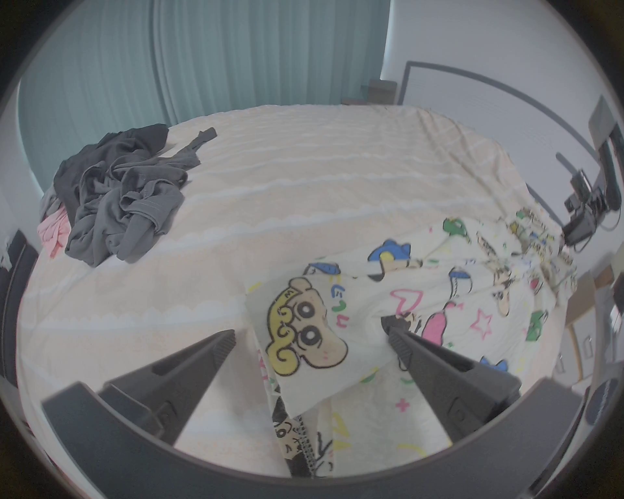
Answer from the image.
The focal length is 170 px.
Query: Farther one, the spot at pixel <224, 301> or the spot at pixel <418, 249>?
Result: The spot at pixel <418, 249>.
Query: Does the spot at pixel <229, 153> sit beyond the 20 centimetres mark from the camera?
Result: Yes.
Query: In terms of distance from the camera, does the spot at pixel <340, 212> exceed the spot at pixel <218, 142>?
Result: No.
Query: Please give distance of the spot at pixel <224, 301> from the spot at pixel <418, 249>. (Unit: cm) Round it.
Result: 17 centimetres.
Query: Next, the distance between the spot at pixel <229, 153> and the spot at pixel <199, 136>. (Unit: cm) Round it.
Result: 19 centimetres.
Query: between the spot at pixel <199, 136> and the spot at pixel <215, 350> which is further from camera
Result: The spot at pixel <199, 136>.
